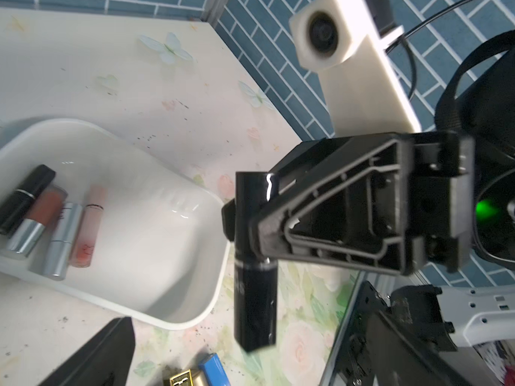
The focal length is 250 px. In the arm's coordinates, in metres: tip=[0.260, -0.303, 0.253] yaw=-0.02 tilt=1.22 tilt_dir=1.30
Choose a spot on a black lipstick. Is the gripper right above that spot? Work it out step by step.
Black lipstick: at (255, 306)
Going straight down, the gripper lands at: (118, 365)
Offset right in the picture ≈ 0.010 m
Offset up in the picture ≈ 0.008 m
Picture right, in the arm's axes = (cos(yaw), sin(yaw)) = (cos(-0.02), sin(-0.02)) = (1.000, -0.020)
Picture up, in the arm's axes = (-sin(yaw), cos(yaw)) = (0.020, 1.000)
Move = offset right × picture right + offset up × picture up = 0.010 × (1.000, -0.020) + 0.008 × (0.020, 1.000) = (0.010, 0.008) m
New position = tip + move = (0.260, -0.303) + (0.010, 0.008) = (0.270, -0.295) m
Distance to move = √(0.010² + 0.008²) = 0.013 m
Lined up (within 0.02 m)? 0.013 < 0.02, so yes
